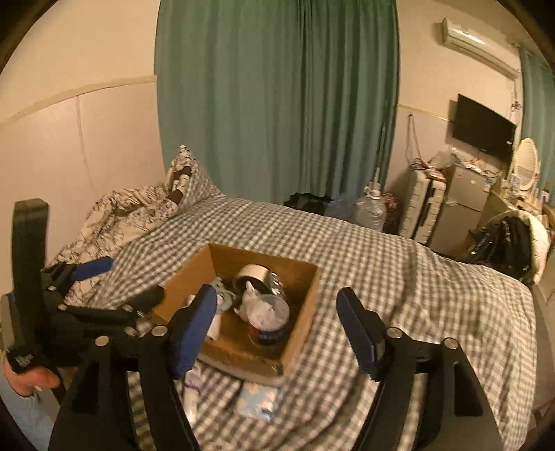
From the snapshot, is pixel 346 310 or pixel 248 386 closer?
pixel 346 310

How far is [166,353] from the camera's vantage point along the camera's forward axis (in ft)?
0.23

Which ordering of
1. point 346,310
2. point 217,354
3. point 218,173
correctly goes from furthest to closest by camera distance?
point 218,173 > point 217,354 > point 346,310

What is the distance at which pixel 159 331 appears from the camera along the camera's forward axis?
0.263 feet

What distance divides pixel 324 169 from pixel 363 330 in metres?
2.26

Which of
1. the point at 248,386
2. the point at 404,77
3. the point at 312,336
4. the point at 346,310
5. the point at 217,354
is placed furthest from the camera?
the point at 404,77

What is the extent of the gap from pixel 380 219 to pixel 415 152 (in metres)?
0.85

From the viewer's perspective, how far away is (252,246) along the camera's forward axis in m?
0.52

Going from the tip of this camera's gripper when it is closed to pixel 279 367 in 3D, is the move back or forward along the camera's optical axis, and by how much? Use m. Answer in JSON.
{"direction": "forward", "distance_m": 0.079}

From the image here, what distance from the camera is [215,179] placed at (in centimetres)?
114.8

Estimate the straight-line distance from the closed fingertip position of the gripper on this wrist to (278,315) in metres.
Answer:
0.18

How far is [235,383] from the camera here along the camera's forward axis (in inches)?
10.95

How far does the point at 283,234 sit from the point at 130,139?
2.115ft

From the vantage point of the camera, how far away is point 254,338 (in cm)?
30.3

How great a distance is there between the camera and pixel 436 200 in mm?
1330

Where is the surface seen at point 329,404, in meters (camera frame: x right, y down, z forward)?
(0.074, 0.246, 0.226)

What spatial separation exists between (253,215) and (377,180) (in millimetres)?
1779

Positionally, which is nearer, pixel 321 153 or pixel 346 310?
pixel 346 310

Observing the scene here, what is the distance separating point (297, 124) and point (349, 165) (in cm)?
67.2

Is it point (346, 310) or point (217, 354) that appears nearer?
point (346, 310)

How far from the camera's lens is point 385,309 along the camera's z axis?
1.156 ft

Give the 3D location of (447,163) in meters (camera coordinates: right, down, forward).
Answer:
(1.465, -0.598, 1.340)

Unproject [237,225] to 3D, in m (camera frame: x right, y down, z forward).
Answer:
(-0.114, -0.022, 0.608)

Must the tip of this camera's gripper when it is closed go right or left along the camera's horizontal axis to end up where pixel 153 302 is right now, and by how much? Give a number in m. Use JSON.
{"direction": "left", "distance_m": 0.106}

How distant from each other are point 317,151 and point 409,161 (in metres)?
0.97

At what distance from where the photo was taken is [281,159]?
71.65 inches

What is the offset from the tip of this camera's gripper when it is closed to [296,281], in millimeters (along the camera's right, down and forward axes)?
(33, 49, 241)
